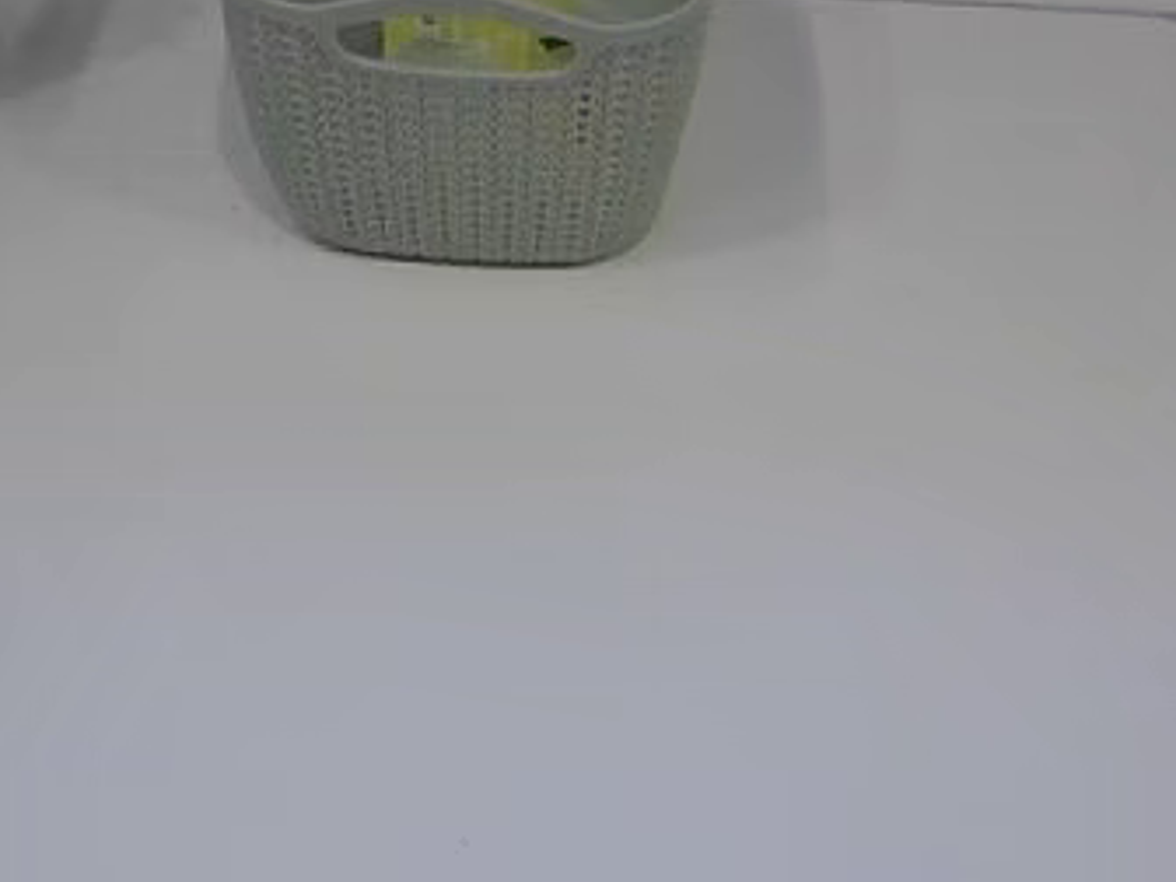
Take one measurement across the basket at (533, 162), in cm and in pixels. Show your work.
Real size ≈ 13.9 cm
Edges: (236, 70), (698, 70)
Apparent size = 698 - 236 = 462 px
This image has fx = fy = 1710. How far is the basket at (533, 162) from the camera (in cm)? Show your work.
Distance = focal length · real size / apparent size = 1710 · 13.9 / 462 = 51.4 cm
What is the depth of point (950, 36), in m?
0.679
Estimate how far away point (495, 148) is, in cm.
52.0
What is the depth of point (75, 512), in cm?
47.5
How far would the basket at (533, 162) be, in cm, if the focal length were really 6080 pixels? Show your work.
Distance = focal length · real size / apparent size = 6080 · 13.9 / 462 = 182.9 cm
